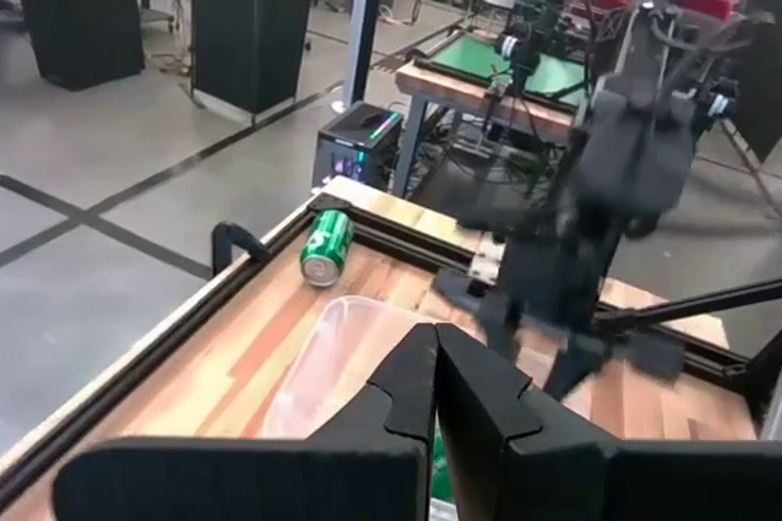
I want to know how far the green can at <325, 252> is from the camera. Use cm. A rough figure will do. Answer in JSON.
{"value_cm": 67}

Grasp planning: width of the green can at <325, 252>? Use cm. A rough figure will do. Answer in JSON.
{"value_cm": 6}

